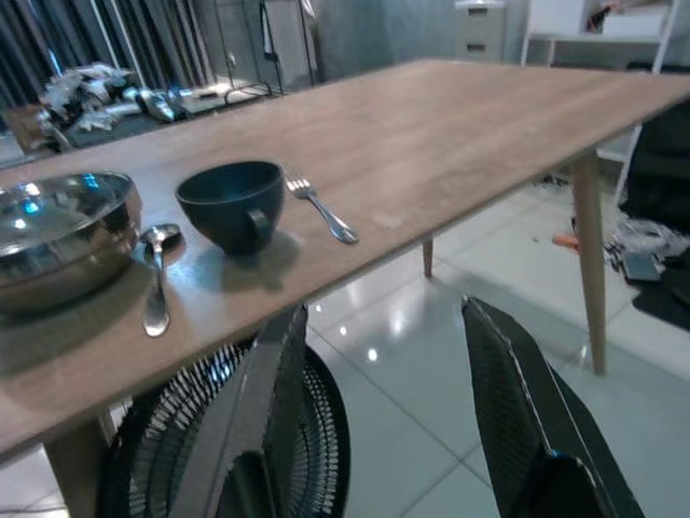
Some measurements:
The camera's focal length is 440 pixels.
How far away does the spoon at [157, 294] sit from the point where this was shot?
360 mm
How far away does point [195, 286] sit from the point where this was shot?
367 mm
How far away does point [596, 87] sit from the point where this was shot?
766 mm
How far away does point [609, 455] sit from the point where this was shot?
65 mm
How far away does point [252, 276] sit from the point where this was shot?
374 mm
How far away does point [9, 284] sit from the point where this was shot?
317 mm
